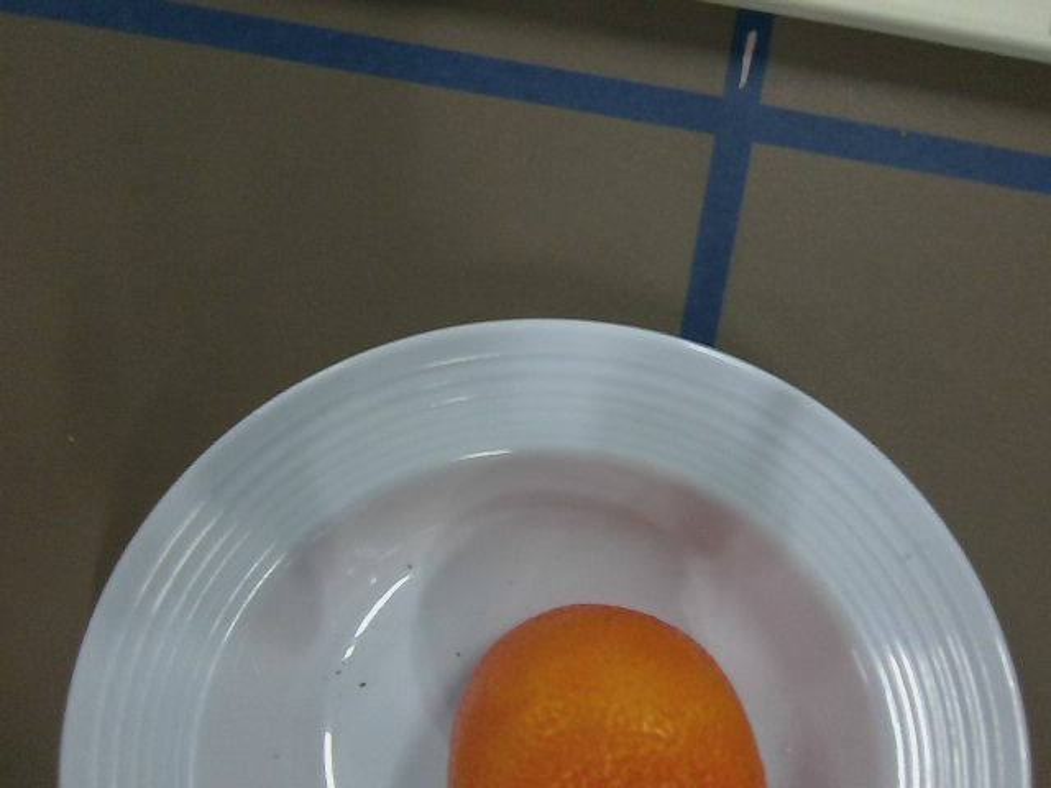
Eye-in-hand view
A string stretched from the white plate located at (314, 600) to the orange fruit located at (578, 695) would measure 69 millimetres.
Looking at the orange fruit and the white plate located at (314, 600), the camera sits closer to the orange fruit.
